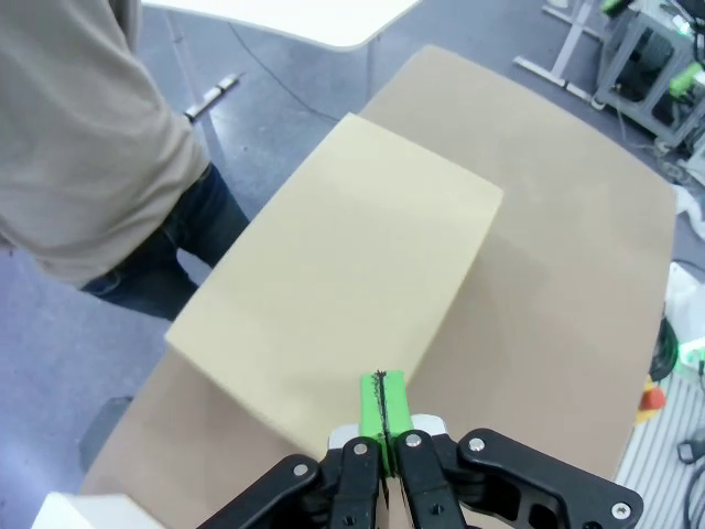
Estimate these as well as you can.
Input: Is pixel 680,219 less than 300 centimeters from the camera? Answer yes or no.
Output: yes
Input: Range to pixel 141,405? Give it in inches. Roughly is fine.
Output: Somewhere near 17 inches.
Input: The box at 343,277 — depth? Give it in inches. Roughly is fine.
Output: About 15 inches from the camera.
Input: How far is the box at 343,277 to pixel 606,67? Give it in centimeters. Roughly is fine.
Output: The distance is about 241 centimeters.
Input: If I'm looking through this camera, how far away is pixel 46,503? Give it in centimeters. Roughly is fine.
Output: The camera is 26 centimeters from pixel 46,503.
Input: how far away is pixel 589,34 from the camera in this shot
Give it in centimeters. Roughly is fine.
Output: Maybe 219 centimeters.
